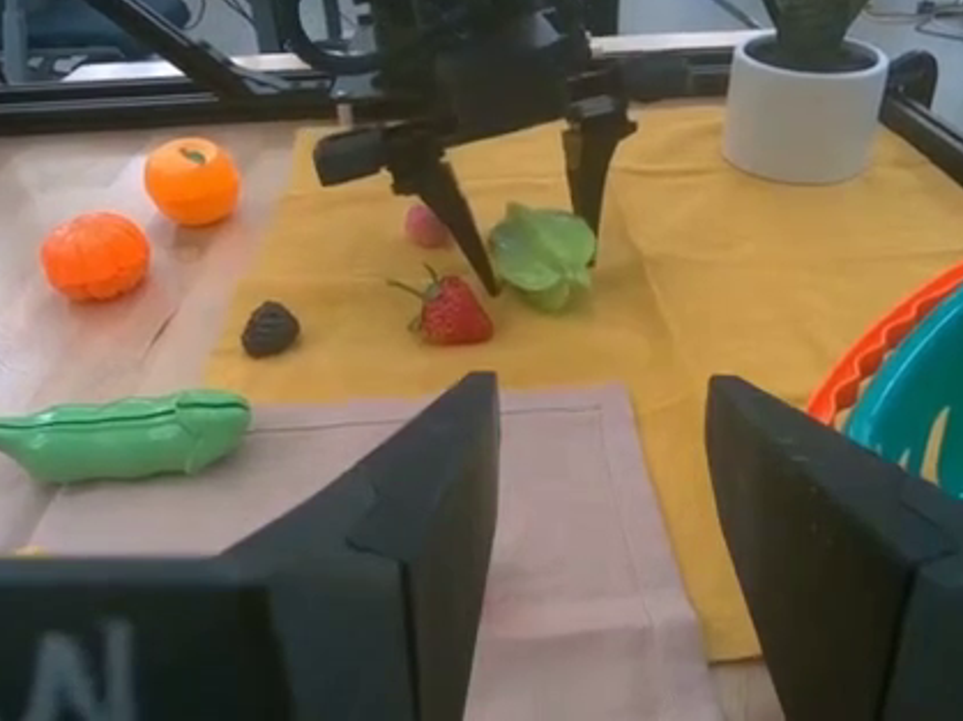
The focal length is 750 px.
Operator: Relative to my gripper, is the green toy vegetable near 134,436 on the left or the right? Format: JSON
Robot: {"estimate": "left"}
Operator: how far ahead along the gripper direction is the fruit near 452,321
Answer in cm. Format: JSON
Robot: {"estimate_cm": 23.3}
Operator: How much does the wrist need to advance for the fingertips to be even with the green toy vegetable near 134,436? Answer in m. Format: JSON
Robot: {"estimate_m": 0.151}
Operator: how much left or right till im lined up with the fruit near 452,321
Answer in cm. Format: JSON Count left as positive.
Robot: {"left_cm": 4.6}
